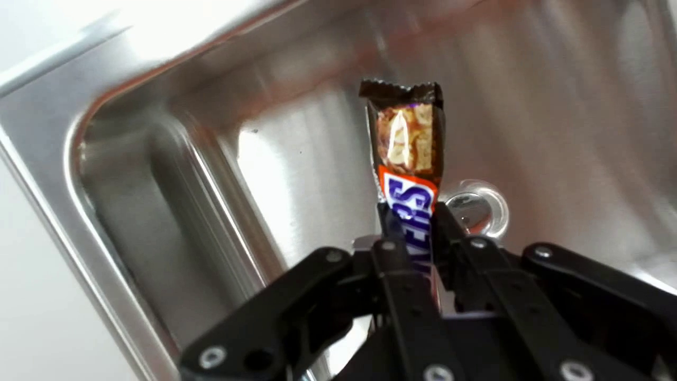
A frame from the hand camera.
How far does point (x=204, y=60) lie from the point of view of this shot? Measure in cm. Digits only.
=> 24.5
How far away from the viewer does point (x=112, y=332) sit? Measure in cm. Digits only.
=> 24.3
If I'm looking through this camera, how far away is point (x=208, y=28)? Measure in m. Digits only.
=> 0.194
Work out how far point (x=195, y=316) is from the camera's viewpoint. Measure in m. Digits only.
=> 0.284
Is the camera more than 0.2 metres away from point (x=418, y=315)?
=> No
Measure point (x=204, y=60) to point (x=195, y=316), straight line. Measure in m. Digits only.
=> 0.181
